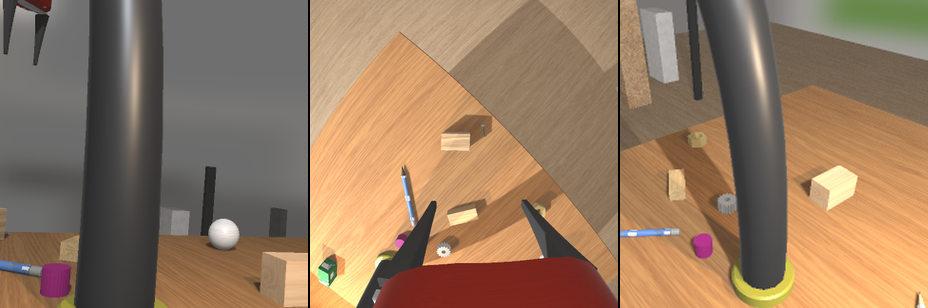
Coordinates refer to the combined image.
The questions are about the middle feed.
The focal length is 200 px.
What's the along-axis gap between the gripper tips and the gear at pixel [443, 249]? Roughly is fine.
26 cm
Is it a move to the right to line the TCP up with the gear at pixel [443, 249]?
No
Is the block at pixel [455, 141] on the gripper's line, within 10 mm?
No
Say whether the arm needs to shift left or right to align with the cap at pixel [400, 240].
Left
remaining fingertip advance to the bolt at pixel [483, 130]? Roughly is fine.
30 cm
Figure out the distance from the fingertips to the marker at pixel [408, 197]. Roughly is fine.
34 cm
